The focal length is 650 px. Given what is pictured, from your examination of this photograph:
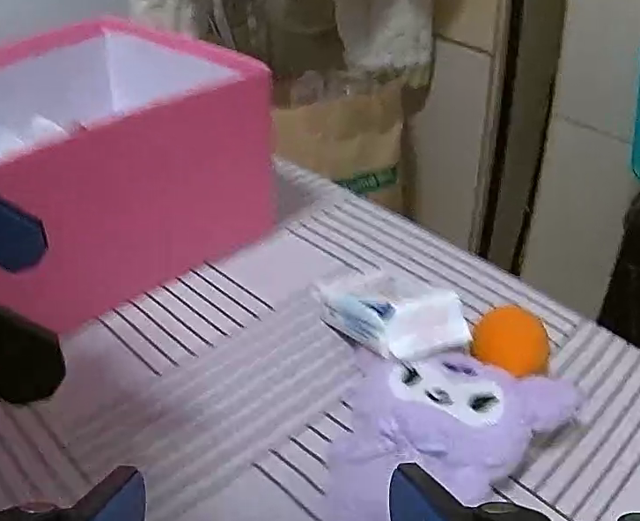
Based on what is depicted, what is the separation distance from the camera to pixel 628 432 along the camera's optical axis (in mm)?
287

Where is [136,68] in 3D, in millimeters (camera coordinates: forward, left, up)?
(463, 133, 145)

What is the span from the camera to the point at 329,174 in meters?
1.173

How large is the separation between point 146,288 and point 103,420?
3.76 inches

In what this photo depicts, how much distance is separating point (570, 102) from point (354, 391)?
33.73 inches

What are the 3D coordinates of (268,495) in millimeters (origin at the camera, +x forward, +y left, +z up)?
(256, 20, -96)

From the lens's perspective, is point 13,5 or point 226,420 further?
point 13,5

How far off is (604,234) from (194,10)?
753 mm

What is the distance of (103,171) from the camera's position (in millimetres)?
307

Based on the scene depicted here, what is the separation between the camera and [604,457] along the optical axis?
0.275 m

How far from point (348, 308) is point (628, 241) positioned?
2.015 ft

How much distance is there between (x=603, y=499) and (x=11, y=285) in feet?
0.960

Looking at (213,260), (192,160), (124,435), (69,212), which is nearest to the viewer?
(124,435)

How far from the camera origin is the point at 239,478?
0.863ft

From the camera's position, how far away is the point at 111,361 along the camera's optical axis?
0.319 meters

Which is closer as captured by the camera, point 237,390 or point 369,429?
point 369,429

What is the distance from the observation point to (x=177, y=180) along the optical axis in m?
0.344

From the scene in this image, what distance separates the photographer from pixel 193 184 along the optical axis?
1.160 feet

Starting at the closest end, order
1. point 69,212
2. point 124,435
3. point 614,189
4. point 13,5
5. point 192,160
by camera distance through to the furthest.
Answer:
point 124,435 → point 69,212 → point 192,160 → point 614,189 → point 13,5

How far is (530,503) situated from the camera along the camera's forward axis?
254 mm

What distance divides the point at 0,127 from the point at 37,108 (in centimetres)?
3.3

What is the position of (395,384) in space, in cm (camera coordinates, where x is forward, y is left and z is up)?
(26.6, -3.1, -5.0)

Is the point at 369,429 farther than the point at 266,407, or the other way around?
the point at 266,407
